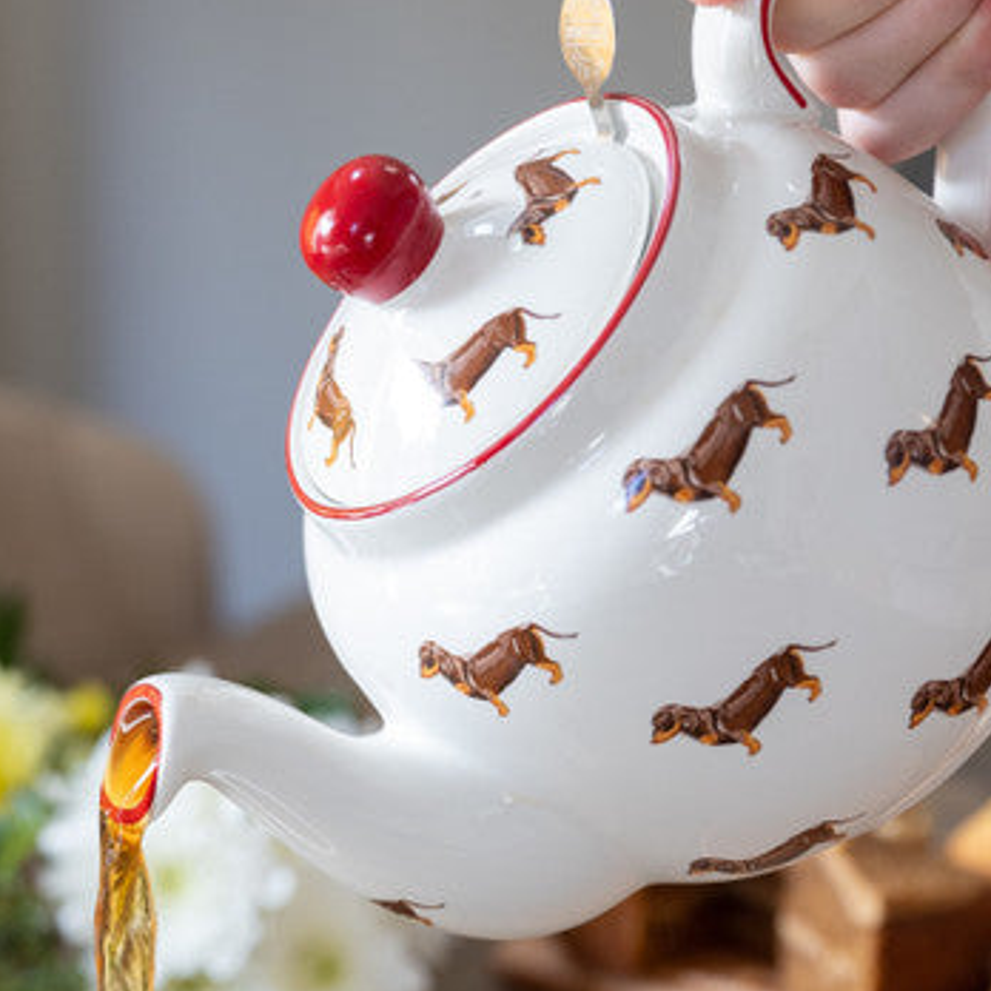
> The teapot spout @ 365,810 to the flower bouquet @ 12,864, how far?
about 42.7cm
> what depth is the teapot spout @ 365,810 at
about 73.4cm
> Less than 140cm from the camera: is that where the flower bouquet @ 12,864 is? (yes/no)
yes
